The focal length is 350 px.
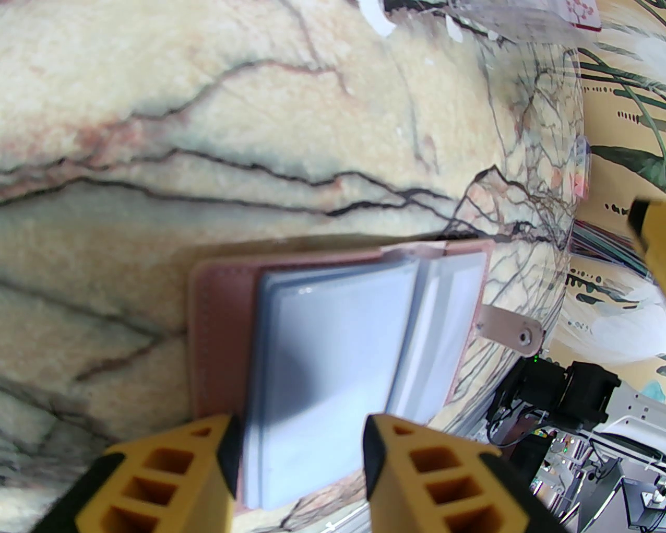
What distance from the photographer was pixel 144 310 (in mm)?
68

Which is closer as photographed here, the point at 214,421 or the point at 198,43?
the point at 198,43

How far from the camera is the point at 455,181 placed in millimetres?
142

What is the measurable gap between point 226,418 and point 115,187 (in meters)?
0.063

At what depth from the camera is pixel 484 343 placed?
235 millimetres

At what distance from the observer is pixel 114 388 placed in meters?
0.067

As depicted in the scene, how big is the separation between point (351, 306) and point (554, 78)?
34.2 centimetres

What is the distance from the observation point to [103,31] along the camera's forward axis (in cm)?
4.4

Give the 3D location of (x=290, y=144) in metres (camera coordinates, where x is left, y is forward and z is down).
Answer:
(0.010, 0.083, -0.030)

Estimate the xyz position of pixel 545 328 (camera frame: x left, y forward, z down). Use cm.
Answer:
(-35.6, 48.9, 10.4)

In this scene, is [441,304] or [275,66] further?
[441,304]

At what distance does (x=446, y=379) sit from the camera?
17.3 cm

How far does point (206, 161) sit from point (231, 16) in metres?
0.035

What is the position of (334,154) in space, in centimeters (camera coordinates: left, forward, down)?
(-0.1, 9.3, -3.1)

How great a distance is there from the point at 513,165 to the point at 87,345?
0.230 metres

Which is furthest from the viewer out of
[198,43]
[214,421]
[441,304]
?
[441,304]

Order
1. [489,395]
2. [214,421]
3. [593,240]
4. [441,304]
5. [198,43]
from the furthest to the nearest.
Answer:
[593,240], [489,395], [441,304], [214,421], [198,43]

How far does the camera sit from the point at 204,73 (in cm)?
6.2

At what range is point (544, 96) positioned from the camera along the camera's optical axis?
0.230 meters

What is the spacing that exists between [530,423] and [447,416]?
0.624 meters

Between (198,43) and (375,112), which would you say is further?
(375,112)

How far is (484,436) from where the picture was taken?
38.5 cm

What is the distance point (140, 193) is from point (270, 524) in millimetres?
153
